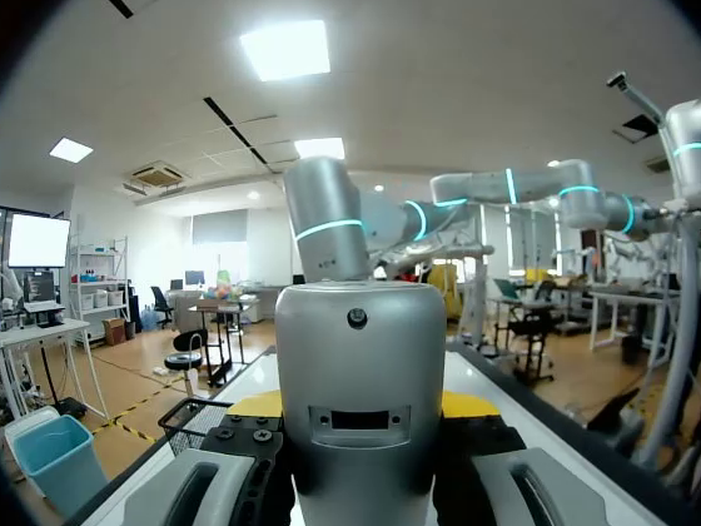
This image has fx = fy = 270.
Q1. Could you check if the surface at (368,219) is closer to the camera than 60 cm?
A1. yes

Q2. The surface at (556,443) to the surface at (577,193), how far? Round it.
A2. 58 cm

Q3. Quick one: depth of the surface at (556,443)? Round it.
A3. 22 cm

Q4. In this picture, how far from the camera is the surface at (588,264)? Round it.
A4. 346 cm

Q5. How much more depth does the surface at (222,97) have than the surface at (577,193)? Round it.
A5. 142 cm

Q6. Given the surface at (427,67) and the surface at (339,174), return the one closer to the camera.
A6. the surface at (339,174)

